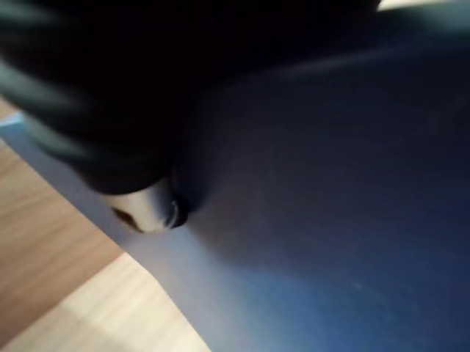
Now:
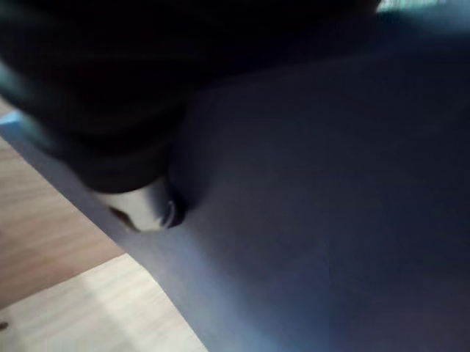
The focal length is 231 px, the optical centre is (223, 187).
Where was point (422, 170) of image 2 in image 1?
on the gripper
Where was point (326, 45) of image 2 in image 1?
on the gripper
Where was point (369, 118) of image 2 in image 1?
on the gripper
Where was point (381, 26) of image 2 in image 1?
on the gripper
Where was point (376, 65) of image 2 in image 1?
on the gripper
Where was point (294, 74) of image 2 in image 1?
on the gripper
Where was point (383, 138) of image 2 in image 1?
on the gripper
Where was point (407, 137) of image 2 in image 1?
on the gripper
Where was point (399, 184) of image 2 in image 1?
on the gripper
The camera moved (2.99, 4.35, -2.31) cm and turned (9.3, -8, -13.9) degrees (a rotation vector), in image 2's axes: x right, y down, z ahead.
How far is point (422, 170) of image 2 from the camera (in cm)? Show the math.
In image 1: it moves with the camera, so can't triangulate
Depth ≈ 4.6 cm
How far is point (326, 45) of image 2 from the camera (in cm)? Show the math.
In image 1: it moves with the camera, so can't triangulate
Depth ≈ 4.6 cm
